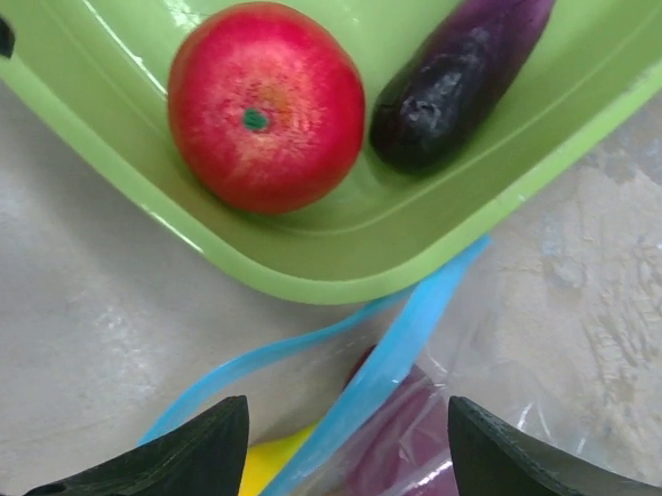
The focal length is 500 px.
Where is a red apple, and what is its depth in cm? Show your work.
Position in the image: (265, 109)
Edges: (197, 29), (334, 187)
Size in pixels = √((334 - 197)² + (187 - 29)²) = 209 px
True size ≈ 7.0 cm
Distance from the camera = focal length · true size / size in pixels = 500 · 7.0 / 209 = 16.7 cm
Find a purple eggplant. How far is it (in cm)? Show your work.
Position in the image: (457, 80)
Edges: (423, 42), (495, 103)
Size in pixels = √((495 - 423)² + (103 - 42)²) = 94 px
True size ≈ 4.0 cm
Distance from the camera = focal length · true size / size in pixels = 500 · 4.0 / 94 = 21.3 cm
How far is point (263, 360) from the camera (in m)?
0.25
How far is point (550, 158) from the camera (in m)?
0.18
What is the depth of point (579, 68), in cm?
22.6
